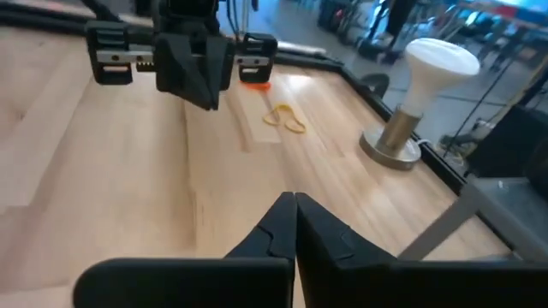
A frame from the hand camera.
Between the point at (x=65, y=247) and the point at (x=429, y=102), the lens is nearest to the point at (x=65, y=247).
The distance of the point at (x=429, y=102) from the point at (x=176, y=113) is about 36 centimeters.
The point at (x=388, y=25) appears at a camera distance of 407 centimeters.
Along the camera's viewing axis, the point at (x=334, y=264) is 6 centimeters out.
The distance between the lens and the point at (x=430, y=205) is 38 centimeters.
